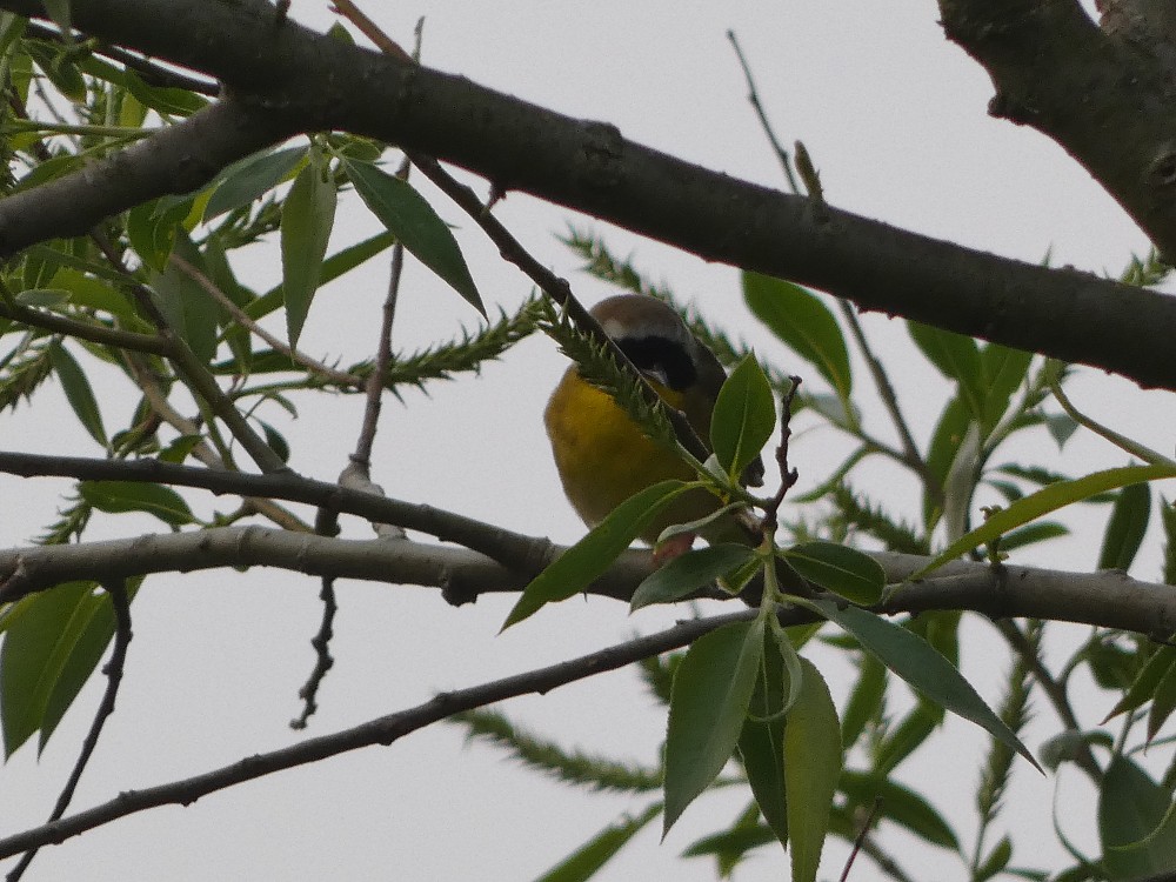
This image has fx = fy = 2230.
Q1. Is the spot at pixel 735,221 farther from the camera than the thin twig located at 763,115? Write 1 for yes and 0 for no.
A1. 0

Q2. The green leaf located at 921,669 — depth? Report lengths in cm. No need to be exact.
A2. The green leaf located at 921,669 is at a depth of 49 centimetres.

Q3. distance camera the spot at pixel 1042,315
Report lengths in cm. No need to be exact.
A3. The range from the camera to the spot at pixel 1042,315 is 53 centimetres.

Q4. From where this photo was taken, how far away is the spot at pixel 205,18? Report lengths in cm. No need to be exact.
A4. The camera is separated from the spot at pixel 205,18 by 49 centimetres.

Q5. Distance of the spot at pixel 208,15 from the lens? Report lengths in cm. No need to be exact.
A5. The estimated depth of the spot at pixel 208,15 from the camera is 50 centimetres.

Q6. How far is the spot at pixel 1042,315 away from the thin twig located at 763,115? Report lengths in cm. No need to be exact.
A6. In the real scene, the spot at pixel 1042,315 and the thin twig located at 763,115 are separated by 15 centimetres, point to point.

